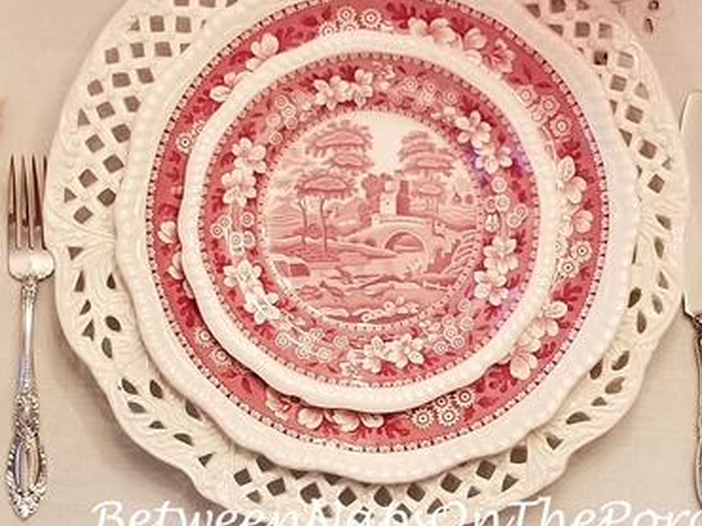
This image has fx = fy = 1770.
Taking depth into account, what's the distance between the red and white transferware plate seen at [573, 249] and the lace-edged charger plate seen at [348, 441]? The distance is about 15.6 centimetres.
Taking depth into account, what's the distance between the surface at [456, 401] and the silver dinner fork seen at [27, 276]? The distance is about 23.4 centimetres.
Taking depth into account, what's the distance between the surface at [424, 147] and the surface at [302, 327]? The distance is about 11.7 centimetres.
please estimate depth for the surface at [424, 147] Around 95.6 centimetres.
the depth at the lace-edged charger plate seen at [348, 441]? I'd say 91.2 centimetres.
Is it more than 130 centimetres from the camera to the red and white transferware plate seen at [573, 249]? nope
